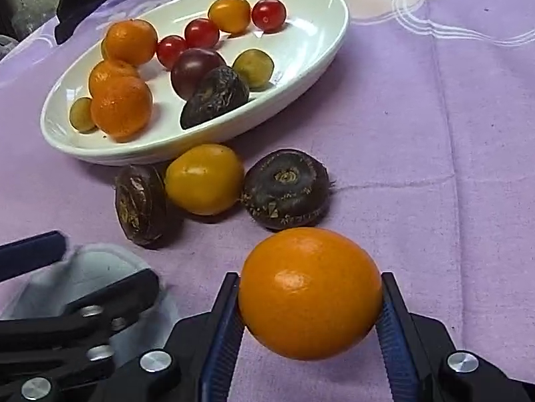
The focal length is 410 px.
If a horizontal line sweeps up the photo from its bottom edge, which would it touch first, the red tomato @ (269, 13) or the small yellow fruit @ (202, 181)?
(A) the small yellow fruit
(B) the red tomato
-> (A)
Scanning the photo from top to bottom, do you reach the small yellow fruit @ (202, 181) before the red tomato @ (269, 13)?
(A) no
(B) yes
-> (A)
